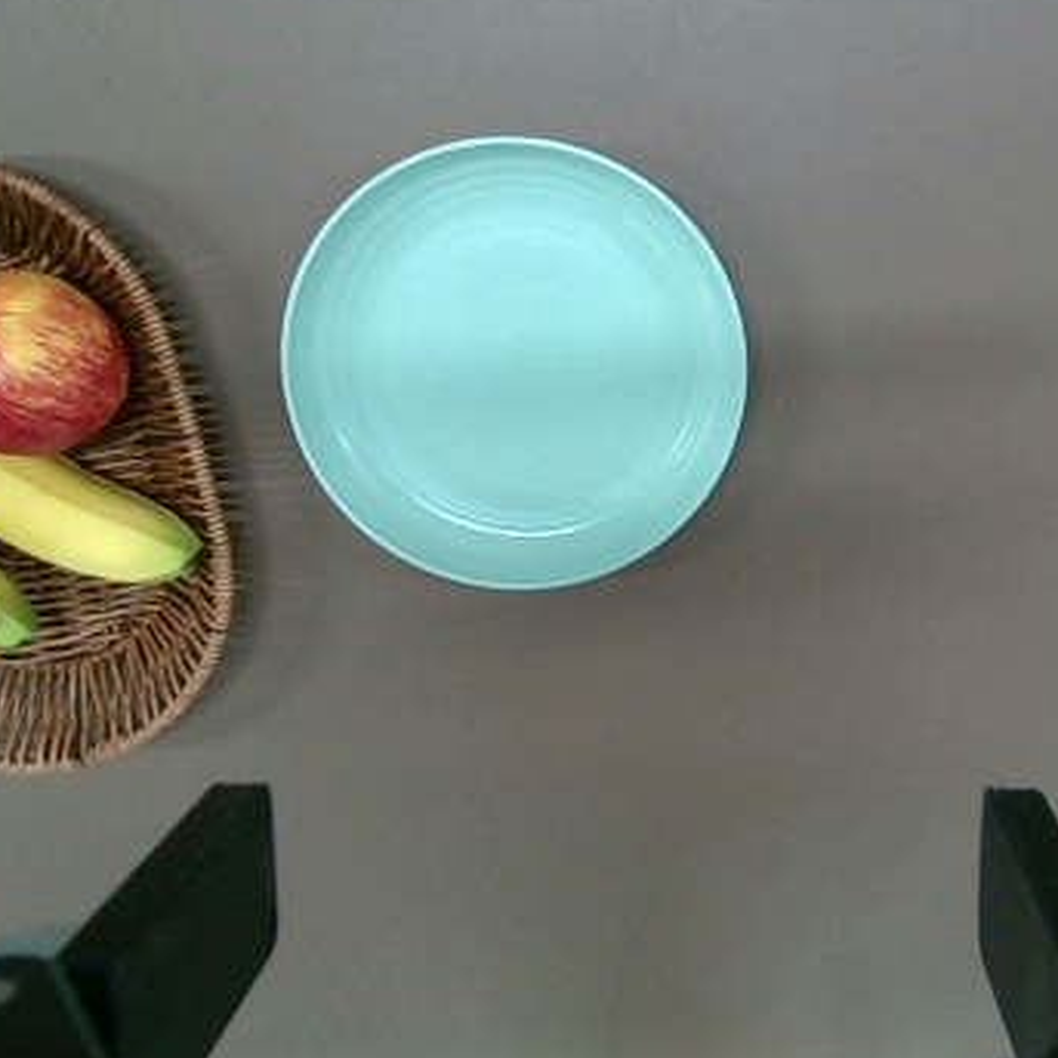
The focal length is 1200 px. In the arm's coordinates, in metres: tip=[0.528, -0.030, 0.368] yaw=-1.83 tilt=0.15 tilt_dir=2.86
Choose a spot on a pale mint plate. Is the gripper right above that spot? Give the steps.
Pale mint plate: at (516, 331)
Spot straight below the gripper: (685, 304)
Offset right in the image ~ -0.075 m
Offset up in the image ~ -0.011 m
Image right, in the arm's axes = (cos(yaw), sin(yaw)) = (cos(-1.83), sin(-1.83)) = (-0.256, -0.967)
Image up, in the arm's axes = (-sin(yaw), cos(yaw)) = (0.967, -0.256)
Move = offset right * image right + offset up * image up = -0.075 * (-0.256, -0.967) + (-0.011) * (0.967, -0.256) = (0.009, 0.075) m
Target = tip + move = (0.528, -0.030) + (0.009, 0.075) = (0.537, 0.045) m
Distance to move = sqrt(0.009**2 + 0.075**2) = 0.076 m
Lined up (within 0.02 m)? 0.076 >= 0.02, so no
